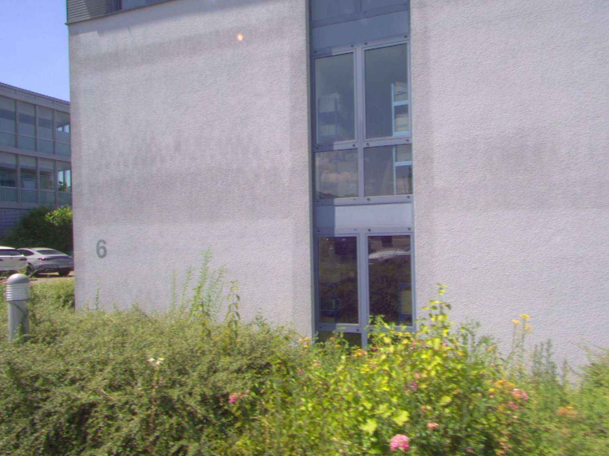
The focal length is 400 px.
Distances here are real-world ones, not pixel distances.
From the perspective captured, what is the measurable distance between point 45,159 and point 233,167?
29.2 metres

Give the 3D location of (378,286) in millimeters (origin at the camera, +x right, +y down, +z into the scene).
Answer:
(2031, 1538, 10857)

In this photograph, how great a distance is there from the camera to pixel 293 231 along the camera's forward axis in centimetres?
755

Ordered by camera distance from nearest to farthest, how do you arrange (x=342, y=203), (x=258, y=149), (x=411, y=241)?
(x=411, y=241)
(x=342, y=203)
(x=258, y=149)

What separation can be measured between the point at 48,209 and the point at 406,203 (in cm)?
2815

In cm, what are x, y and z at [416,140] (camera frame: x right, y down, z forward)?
(189, -142, 665)

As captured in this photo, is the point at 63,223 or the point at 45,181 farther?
the point at 45,181

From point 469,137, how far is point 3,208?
104ft

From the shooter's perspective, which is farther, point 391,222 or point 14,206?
point 14,206

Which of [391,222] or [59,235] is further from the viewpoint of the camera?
[59,235]

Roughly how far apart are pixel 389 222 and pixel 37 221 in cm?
2734

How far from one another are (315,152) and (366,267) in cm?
225

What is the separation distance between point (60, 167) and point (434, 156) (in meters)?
32.6

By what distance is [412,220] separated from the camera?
682 centimetres

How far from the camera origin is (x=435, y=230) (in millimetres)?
6537

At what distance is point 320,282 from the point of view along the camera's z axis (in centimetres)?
755

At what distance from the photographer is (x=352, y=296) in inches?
337

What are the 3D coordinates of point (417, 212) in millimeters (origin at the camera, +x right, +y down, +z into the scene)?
(1900, -259, 6636)

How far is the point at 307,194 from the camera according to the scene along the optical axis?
744 centimetres

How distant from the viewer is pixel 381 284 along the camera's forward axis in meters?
11.4

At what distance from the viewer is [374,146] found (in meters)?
7.08

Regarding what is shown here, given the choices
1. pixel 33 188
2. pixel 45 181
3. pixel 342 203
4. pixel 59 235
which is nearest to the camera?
pixel 342 203

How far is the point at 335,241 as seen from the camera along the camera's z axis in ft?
29.2
